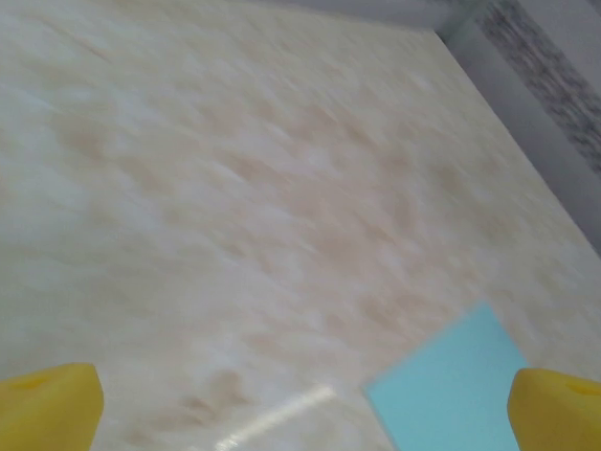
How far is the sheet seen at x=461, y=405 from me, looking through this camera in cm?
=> That's 34.2 cm.
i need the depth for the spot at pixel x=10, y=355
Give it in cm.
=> I'd estimate 22.2 cm.
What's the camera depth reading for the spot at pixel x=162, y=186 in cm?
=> 31.8 cm.
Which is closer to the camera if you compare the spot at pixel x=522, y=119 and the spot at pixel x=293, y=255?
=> It looks like the spot at pixel x=293, y=255 is nearer.
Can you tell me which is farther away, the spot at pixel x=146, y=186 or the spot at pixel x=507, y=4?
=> The spot at pixel x=507, y=4 is the farther one.
